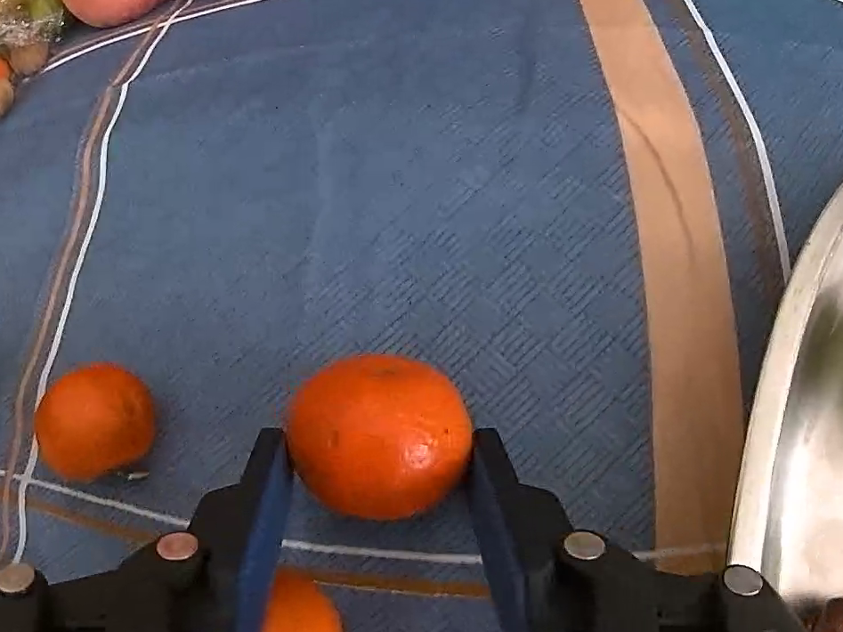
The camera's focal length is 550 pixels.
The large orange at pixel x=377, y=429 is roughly 3.8 centimetres across.
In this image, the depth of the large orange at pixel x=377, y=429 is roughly 10.3 centimetres.
